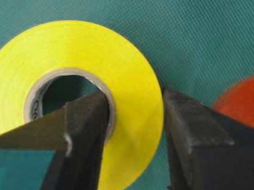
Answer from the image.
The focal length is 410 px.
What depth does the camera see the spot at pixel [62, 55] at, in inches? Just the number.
5.6
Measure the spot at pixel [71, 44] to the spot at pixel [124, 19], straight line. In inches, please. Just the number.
1.9
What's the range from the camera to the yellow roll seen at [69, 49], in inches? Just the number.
5.6
